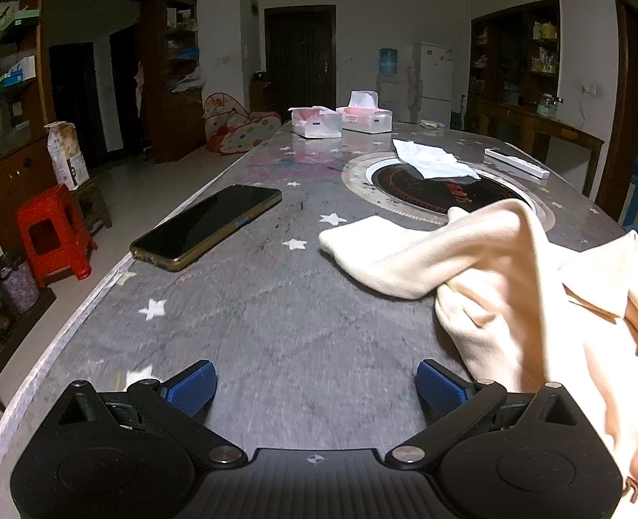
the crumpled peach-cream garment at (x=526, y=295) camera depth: 15.2 centimetres.
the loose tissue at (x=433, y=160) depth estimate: 51.0 centimetres.
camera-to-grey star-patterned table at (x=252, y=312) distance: 19.6 centimetres.
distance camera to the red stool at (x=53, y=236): 123.0 centimetres.
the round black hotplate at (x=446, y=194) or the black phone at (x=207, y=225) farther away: The round black hotplate.
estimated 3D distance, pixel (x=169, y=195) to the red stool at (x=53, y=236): 114.7 centimetres.
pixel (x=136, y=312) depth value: 19.4 centimetres.
